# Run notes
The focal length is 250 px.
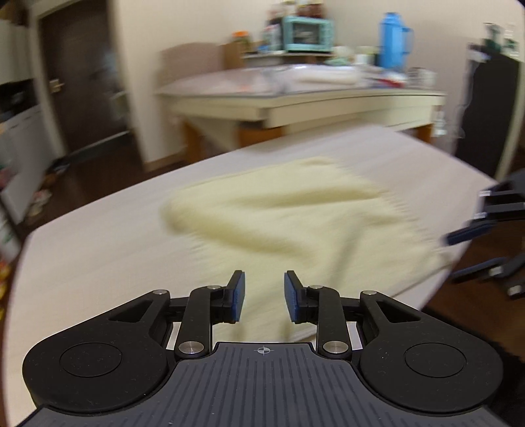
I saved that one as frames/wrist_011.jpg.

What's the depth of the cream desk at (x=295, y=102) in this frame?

45.3 cm

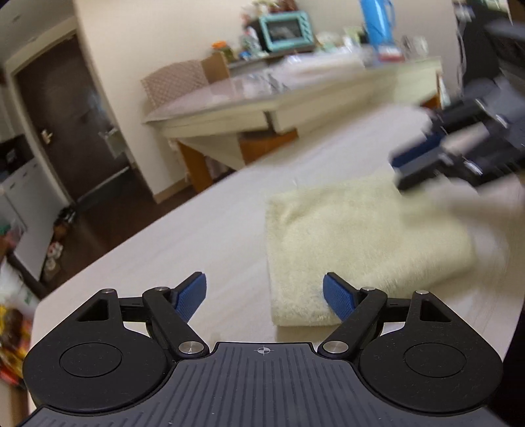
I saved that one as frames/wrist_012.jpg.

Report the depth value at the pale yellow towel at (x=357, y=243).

18.6 cm

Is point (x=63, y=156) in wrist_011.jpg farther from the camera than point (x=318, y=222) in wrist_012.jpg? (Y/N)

Y

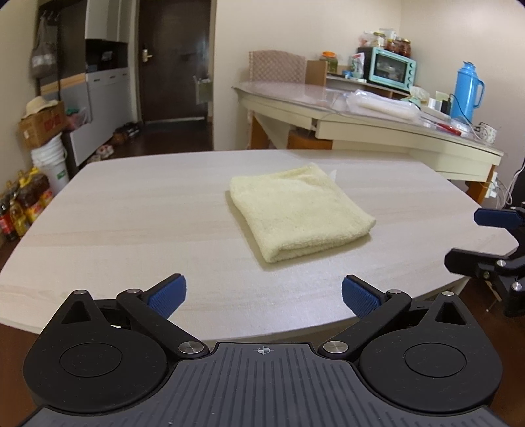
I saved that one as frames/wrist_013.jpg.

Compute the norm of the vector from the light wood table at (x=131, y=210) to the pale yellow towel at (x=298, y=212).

21.7 cm

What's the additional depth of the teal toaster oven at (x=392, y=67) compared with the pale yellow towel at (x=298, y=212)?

122.8 cm

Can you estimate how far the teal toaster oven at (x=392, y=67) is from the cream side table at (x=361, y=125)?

164.0 cm

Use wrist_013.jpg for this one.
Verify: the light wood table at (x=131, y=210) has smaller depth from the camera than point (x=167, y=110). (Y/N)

Y

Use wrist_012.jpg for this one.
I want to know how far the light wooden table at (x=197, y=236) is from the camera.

27.9 cm

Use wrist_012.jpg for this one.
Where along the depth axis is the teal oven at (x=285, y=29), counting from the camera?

148.4 cm

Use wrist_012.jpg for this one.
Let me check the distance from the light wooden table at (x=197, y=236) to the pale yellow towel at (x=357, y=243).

17.9 cm

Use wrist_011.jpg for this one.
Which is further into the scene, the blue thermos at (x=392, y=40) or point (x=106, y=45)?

Point (x=106, y=45)

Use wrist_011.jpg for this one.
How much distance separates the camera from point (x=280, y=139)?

49.4 cm

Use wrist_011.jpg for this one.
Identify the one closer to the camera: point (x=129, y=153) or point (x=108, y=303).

Point (x=108, y=303)

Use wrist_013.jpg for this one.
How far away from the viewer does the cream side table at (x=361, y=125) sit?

49.7 cm

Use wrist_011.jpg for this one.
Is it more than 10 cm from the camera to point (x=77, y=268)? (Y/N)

Y

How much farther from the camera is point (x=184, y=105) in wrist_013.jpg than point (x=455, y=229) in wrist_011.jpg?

279.9 cm

